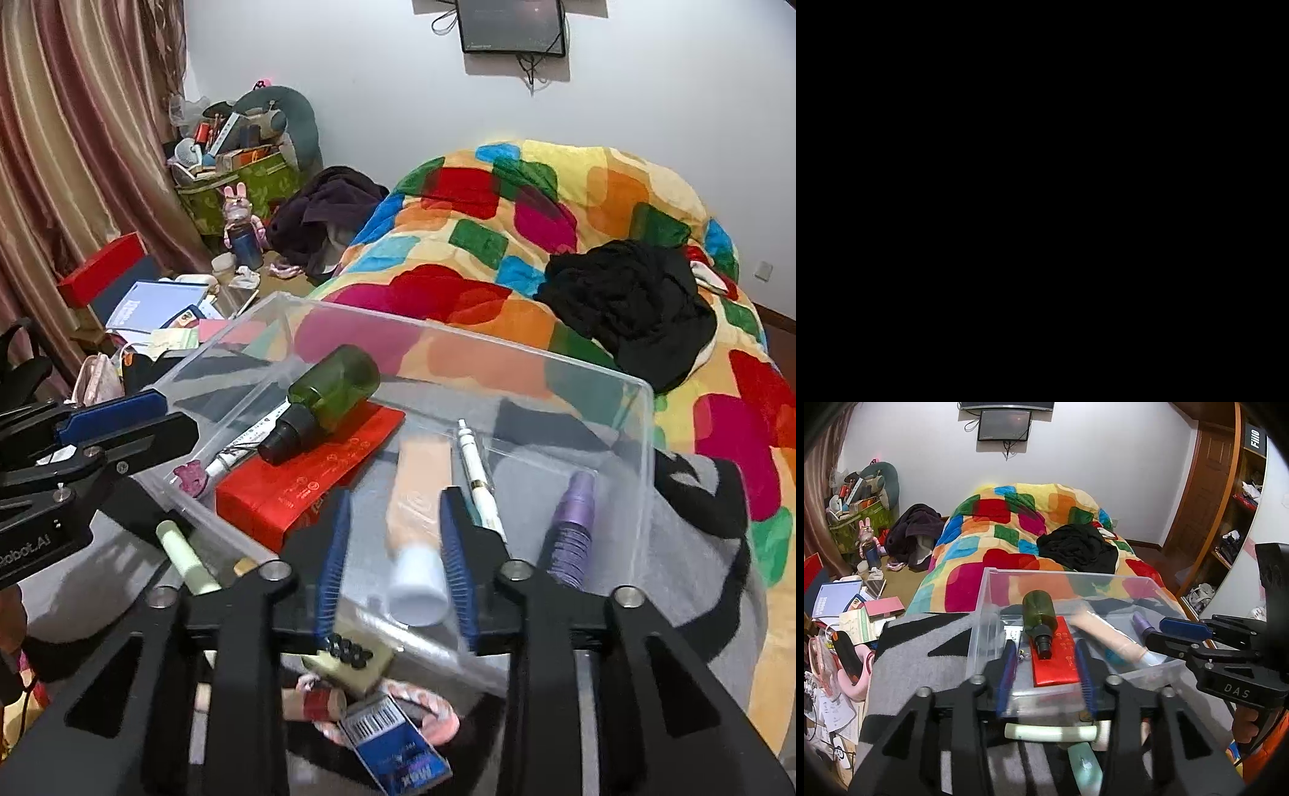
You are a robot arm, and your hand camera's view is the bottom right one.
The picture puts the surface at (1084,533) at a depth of 0.69 meters.
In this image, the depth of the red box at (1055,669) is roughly 0.17 meters.
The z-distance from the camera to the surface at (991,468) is 1.17 meters.
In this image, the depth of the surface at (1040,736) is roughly 0.13 meters.
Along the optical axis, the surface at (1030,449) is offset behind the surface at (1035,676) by 0.95 meters.
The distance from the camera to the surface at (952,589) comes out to 0.36 meters.
